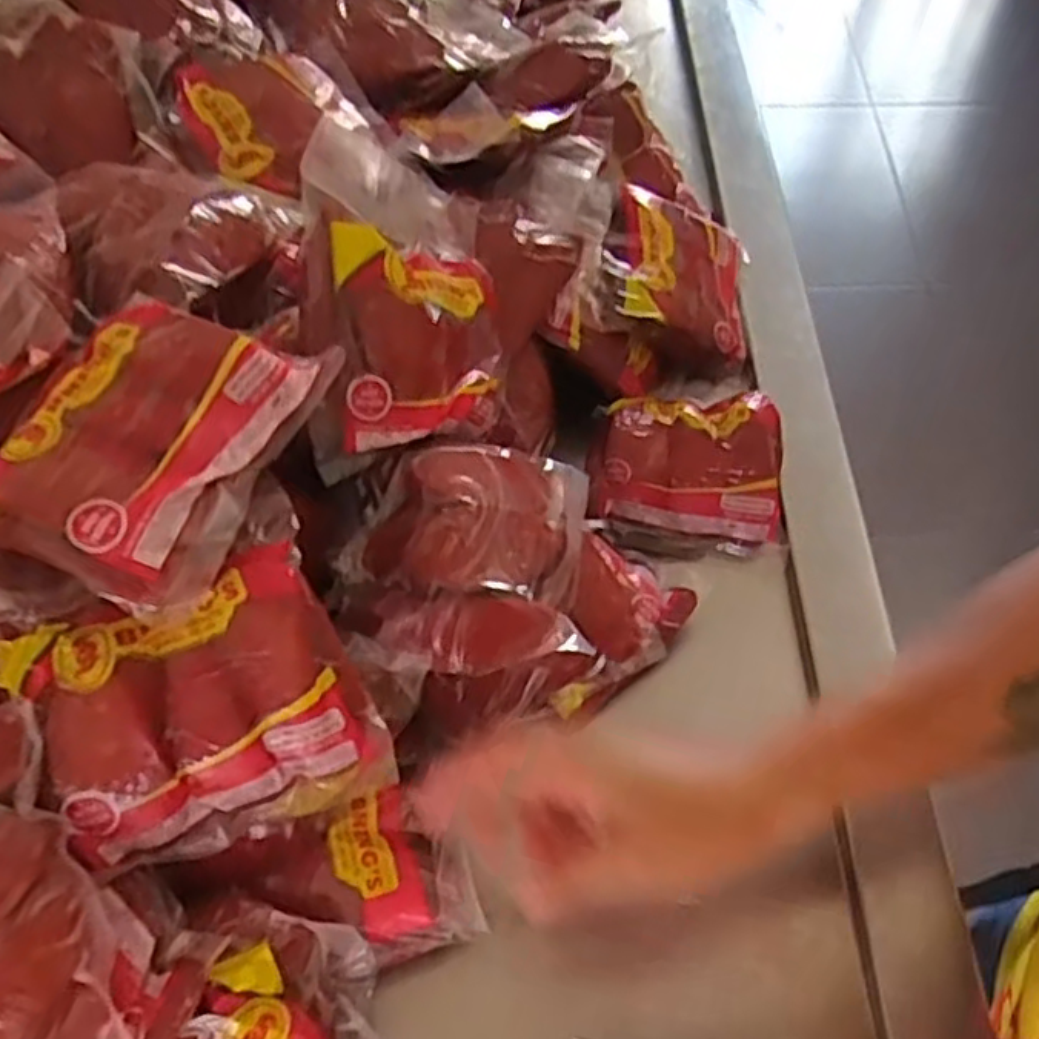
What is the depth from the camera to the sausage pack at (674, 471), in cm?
59.4
